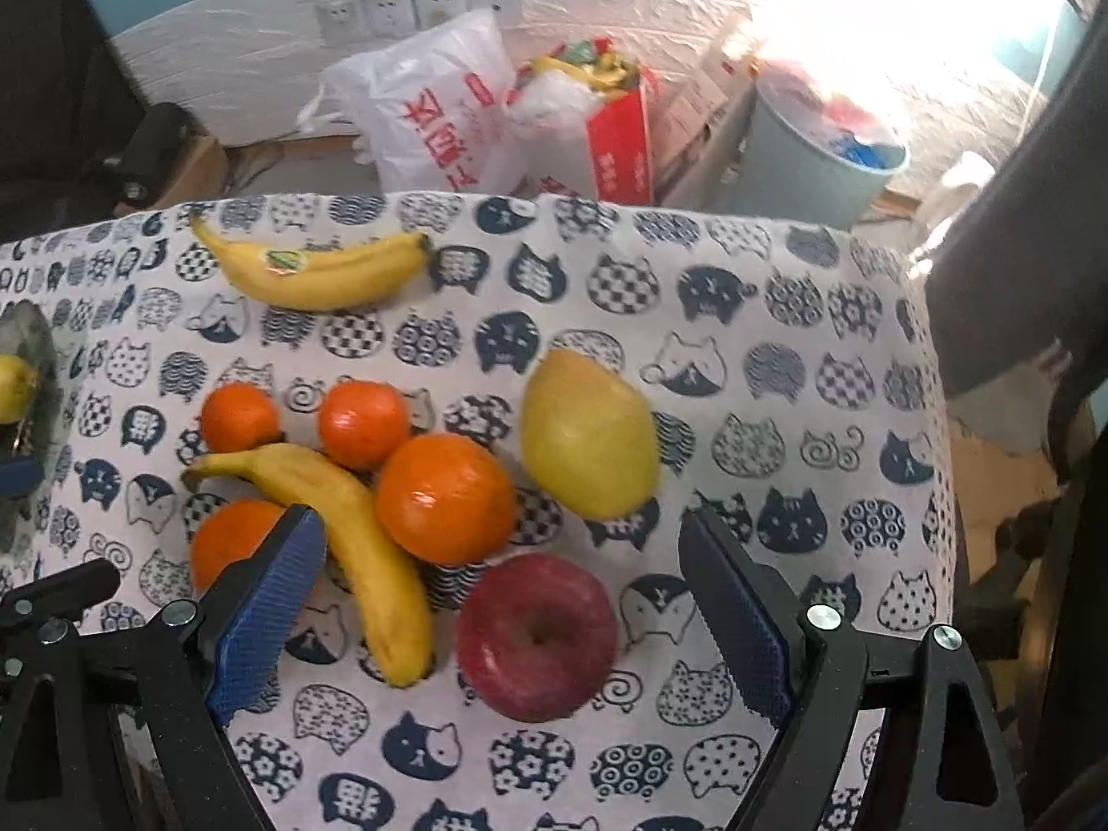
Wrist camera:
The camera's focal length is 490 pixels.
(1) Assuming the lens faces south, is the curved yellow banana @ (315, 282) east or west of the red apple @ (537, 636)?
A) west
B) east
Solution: B
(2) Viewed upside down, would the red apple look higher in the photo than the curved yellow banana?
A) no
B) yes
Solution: B
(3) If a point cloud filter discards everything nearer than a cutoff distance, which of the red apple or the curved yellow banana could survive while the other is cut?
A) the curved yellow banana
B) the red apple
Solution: A
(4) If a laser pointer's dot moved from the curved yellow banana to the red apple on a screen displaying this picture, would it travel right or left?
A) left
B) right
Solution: B
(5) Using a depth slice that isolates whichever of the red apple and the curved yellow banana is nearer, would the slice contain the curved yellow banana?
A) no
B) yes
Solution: A
